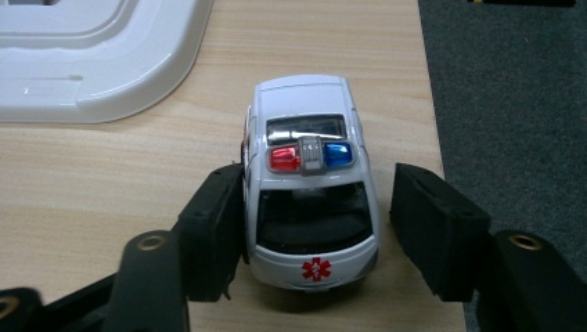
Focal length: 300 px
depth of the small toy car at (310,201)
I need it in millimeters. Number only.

76

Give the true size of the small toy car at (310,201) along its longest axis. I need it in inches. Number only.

2.4

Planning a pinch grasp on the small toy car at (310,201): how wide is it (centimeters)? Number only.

3.2

